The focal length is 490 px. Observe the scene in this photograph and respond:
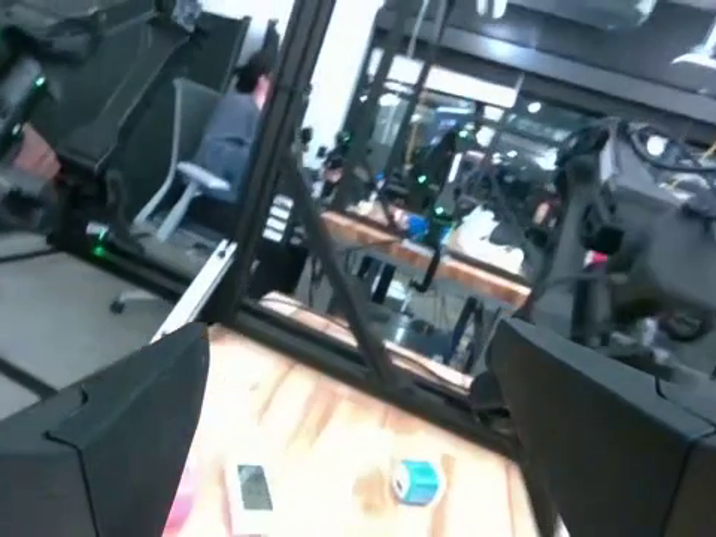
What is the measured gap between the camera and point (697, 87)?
3.596m

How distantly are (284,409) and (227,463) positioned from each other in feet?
0.392

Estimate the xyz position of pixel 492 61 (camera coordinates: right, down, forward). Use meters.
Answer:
(1.022, -1.580, 3.781)

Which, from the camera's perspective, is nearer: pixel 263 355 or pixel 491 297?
pixel 263 355

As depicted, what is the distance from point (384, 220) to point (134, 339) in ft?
3.870

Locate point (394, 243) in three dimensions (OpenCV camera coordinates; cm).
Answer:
(11.2, -7.9, 156.2)

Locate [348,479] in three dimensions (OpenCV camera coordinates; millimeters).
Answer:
(-9, 182, 422)

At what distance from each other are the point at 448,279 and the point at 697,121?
3.191m

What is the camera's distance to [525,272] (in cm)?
172.6

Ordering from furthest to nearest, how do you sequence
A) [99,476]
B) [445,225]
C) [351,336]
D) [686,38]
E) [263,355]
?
[686,38] > [445,225] > [351,336] > [263,355] > [99,476]

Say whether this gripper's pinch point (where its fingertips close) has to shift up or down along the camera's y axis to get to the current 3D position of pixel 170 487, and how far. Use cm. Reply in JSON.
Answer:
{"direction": "down", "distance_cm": 2.2}

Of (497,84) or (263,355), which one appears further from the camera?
(497,84)

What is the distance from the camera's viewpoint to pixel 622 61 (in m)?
3.645

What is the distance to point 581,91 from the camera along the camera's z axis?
12.215 feet

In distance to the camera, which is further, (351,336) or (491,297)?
(491,297)

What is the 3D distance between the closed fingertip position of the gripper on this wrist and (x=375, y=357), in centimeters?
47.1

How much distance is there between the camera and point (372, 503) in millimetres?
406

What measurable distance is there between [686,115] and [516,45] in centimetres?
129.7

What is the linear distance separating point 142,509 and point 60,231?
69.4cm

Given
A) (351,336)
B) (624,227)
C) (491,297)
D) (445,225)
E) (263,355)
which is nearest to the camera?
(624,227)

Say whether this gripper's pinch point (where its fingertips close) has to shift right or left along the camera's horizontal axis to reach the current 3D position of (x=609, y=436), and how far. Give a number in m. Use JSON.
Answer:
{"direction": "right", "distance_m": 0.036}

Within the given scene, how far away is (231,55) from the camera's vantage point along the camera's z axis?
3.262 m

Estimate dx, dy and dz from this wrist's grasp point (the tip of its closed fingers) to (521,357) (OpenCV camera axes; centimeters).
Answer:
(3.0, 0.0, -1.1)

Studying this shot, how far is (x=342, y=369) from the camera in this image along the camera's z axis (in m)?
0.580

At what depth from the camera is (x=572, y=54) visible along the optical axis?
369.1 cm

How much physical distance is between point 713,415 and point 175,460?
83mm

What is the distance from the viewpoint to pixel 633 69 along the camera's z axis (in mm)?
3645
